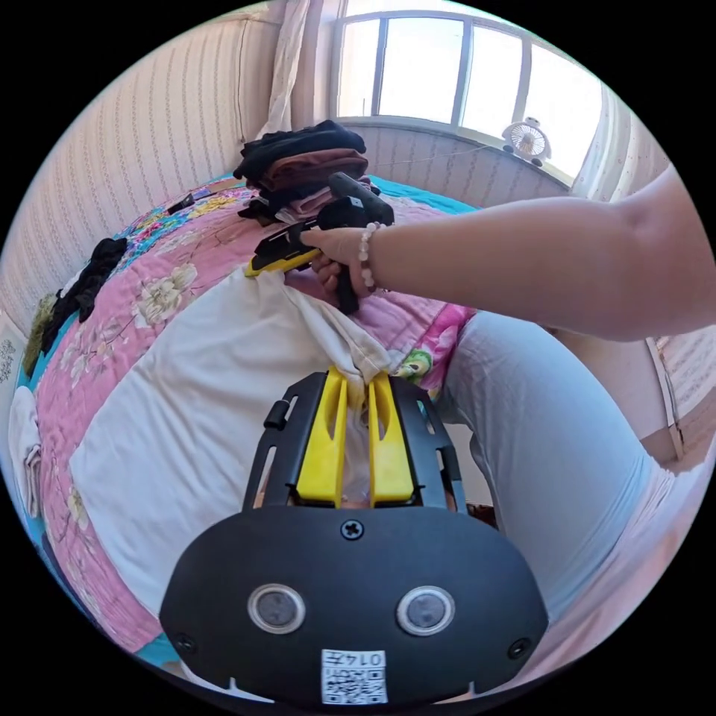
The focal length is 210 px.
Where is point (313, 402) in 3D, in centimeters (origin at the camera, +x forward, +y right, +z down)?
(9.3, -2.2, 1.6)

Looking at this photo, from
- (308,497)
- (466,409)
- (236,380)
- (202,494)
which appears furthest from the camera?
(466,409)

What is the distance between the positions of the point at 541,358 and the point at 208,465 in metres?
0.40

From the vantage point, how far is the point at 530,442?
17.6 cm

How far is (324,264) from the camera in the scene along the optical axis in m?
0.24

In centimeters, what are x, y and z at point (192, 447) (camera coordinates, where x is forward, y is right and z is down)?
(17.2, -18.0, 8.7)

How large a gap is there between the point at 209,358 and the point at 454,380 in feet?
1.12

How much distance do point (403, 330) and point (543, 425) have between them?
0.22 metres

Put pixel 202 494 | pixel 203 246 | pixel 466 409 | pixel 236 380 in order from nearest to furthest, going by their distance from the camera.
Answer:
pixel 202 494 → pixel 236 380 → pixel 466 409 → pixel 203 246

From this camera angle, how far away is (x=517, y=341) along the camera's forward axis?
233 millimetres

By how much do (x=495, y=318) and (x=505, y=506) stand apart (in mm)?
262

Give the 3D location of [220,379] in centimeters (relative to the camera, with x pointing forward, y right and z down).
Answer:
(21.4, -16.5, 1.6)

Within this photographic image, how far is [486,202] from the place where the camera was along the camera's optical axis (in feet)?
3.31

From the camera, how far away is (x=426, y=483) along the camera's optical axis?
63 millimetres

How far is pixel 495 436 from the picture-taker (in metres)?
0.22

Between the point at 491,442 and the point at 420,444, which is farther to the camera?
the point at 491,442

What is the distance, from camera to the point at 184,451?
0.546 feet

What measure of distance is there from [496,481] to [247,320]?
384 millimetres

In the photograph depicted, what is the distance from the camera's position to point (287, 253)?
0.26 metres

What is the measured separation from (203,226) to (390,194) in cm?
70.9

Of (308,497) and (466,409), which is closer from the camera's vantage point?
(308,497)

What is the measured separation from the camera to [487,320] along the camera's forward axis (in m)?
0.29
